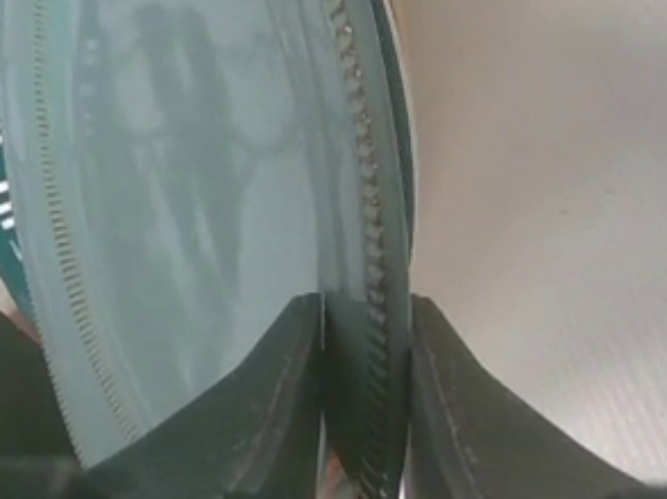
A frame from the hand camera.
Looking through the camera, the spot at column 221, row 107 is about 7.7 in away.
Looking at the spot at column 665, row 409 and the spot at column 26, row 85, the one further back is the spot at column 26, row 85.
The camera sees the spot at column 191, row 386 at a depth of 9.2 in.
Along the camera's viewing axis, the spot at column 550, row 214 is 7.9 in out.
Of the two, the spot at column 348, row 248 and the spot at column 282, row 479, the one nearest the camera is the spot at column 282, row 479.
